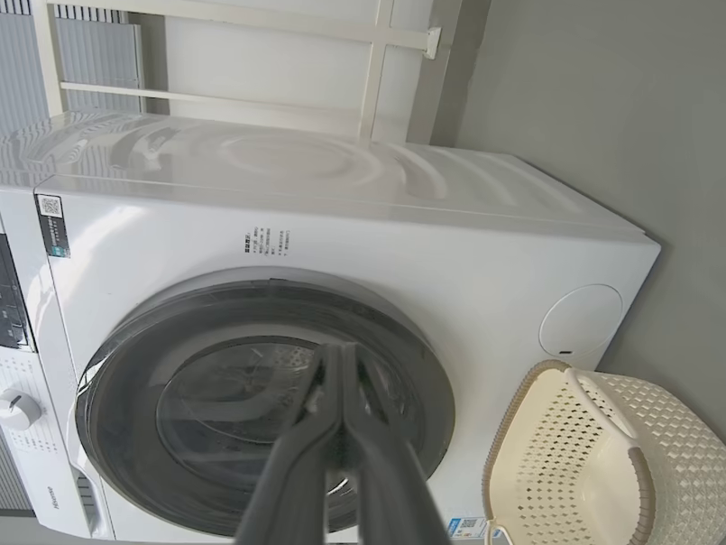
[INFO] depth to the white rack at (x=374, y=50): 104 cm
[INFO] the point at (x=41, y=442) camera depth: 53 cm
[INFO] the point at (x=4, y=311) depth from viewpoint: 44 cm
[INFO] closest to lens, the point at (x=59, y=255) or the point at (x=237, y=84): the point at (x=59, y=255)
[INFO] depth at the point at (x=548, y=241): 48 cm
